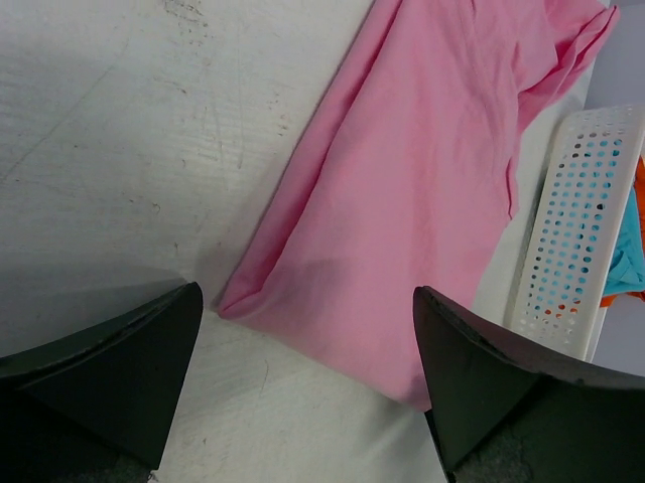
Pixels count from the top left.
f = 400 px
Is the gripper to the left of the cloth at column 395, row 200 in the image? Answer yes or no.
Yes

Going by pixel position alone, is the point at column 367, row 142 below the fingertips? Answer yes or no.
No

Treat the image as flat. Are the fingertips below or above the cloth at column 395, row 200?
Below

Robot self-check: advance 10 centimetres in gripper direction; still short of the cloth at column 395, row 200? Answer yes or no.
No

